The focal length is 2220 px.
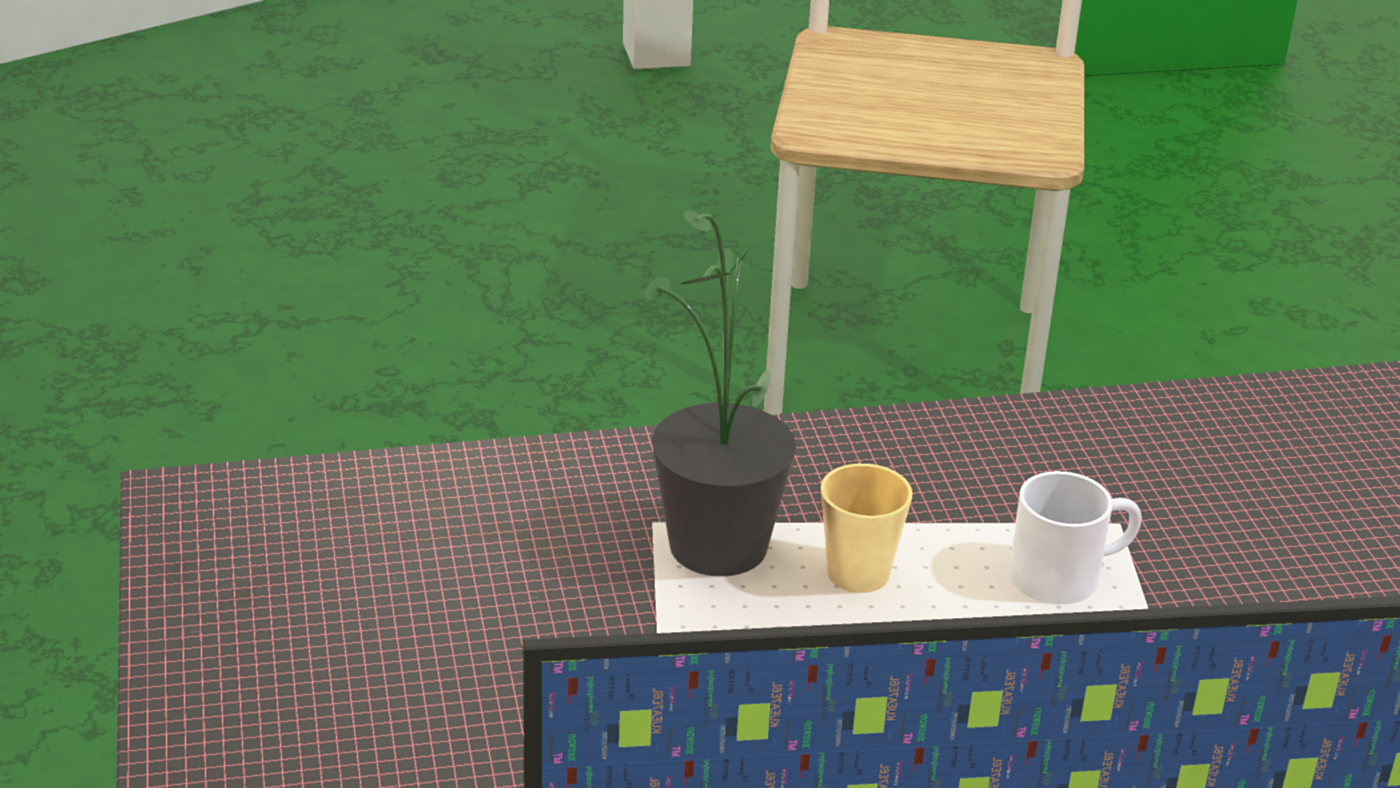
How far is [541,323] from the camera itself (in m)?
3.56

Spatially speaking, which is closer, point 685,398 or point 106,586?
point 106,586

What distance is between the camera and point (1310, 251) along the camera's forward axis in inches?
151.40

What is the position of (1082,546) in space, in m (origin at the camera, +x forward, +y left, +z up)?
(1.883, -0.325, -0.129)

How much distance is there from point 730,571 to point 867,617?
0.417 feet

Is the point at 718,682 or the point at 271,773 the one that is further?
the point at 271,773

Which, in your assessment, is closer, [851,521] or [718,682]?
[718,682]

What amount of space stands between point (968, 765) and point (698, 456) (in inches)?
28.96

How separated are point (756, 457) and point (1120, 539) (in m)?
0.34

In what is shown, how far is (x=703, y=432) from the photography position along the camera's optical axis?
6.284ft

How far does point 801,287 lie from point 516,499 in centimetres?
171.7

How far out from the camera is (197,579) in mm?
1901

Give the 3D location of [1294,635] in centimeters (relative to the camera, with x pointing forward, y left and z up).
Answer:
(115.5, -31.0, -12.6)

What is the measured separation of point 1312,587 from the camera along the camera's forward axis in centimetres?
195.2

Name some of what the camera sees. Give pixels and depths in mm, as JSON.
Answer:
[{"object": "mug", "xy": [1064, 536], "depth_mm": 1875}]

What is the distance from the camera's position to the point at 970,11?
463.3 centimetres

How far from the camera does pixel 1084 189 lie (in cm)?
400.2

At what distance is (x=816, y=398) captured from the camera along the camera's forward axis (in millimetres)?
3407
